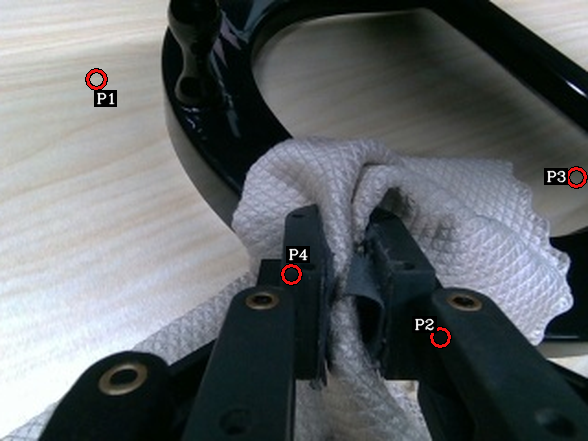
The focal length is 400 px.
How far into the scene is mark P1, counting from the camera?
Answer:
0.177 m.
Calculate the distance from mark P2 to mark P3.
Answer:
0.165 m.
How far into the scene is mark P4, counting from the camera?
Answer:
0.077 m.
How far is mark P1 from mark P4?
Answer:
0.151 m.
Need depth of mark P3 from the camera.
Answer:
0.184 m.
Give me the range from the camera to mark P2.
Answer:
0.067 m.
